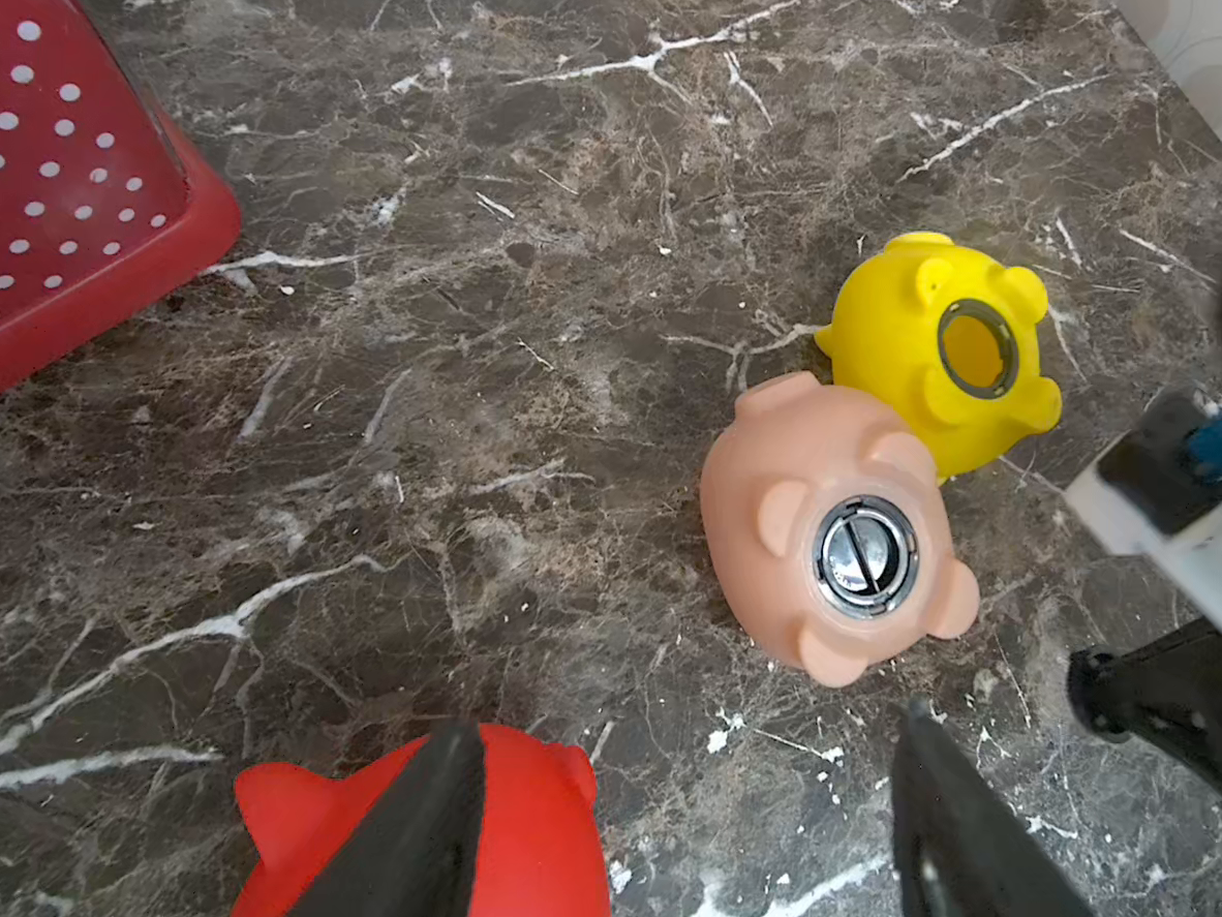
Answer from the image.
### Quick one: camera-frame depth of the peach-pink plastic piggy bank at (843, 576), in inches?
10.6 in

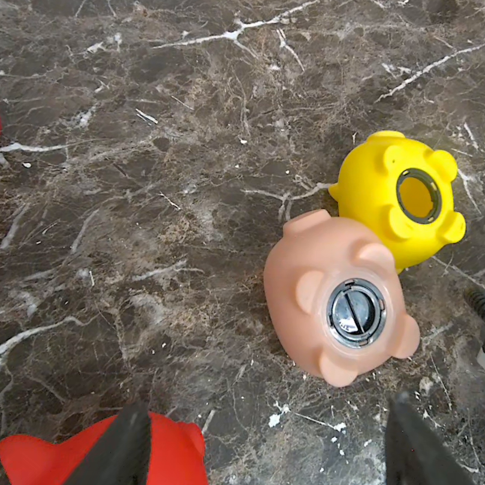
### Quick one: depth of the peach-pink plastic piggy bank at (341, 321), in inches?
11.0 in

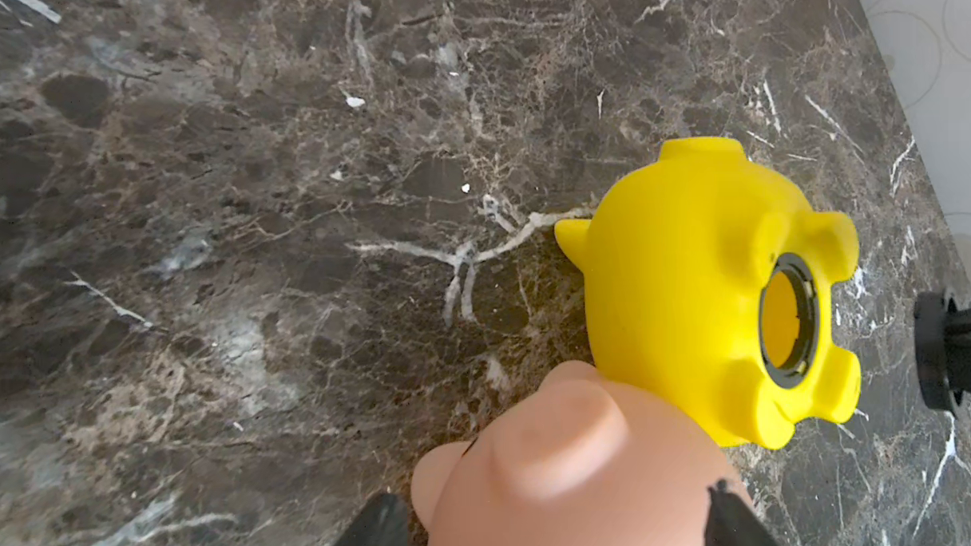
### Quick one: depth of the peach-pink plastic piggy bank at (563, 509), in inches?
5.3 in

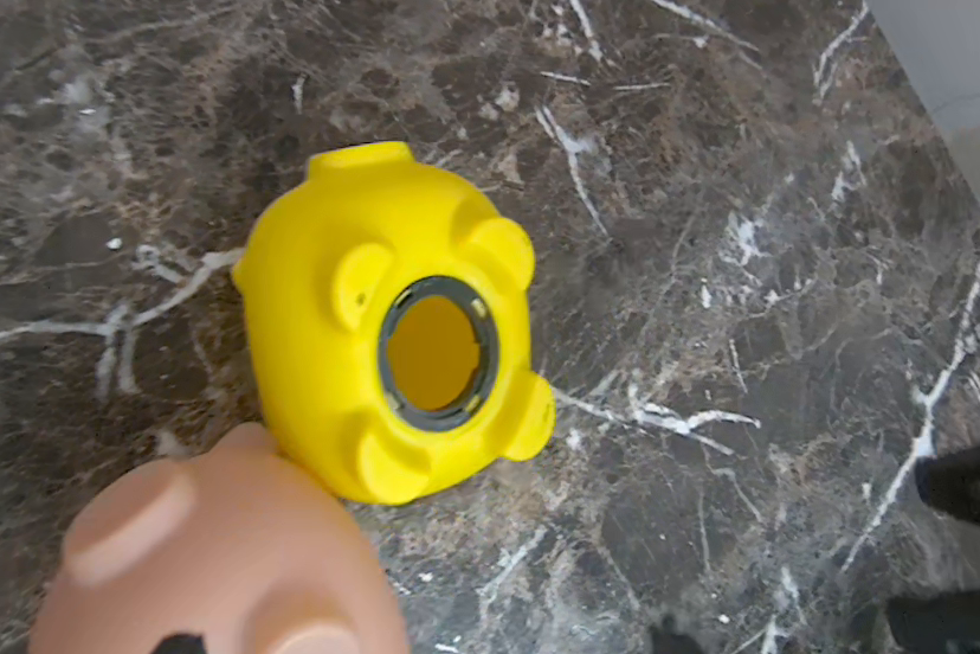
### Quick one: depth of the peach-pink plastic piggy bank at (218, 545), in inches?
8.3 in

